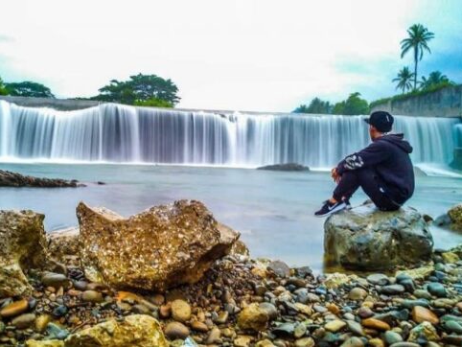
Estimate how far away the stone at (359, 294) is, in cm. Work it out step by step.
Opposite edges: (348, 293), (367, 293)
Physical span ≈ 12.8 cm
Span in the image = 367 - 348 = 19 px
Focal length ≈ 410 px
Distance = focal length * physical span / span in the image = 410 * 12.8 / 19 = 276.2 cm
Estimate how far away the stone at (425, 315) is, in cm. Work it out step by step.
Opposite edges: (412, 315), (438, 318)
Physical span ≈ 15.3 cm
Span in the image = sqrt((438 - 412)^2 + (318 - 315)^2) = 26 px
Distance = focal length * physical span / span in the image = 410 * 15.3 / 26 = 241.3 cm
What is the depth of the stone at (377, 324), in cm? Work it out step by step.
Opposite edges: (361, 321), (390, 327)
Physical span ≈ 16.3 cm
Span in the image = sqrt((390 - 361)^2 + (327 - 321)^2) = 30 px
Distance = focal length * physical span / span in the image = 410 * 16.3 / 30 = 222.8 cm
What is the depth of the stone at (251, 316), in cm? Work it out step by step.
Opposite edges: (237, 317), (269, 317)
Physical span ≈ 17.5 cm
Span in the image = 269 - 237 = 32 px
Distance = focal length * physical span / span in the image = 410 * 17.5 / 32 = 224.2 cm
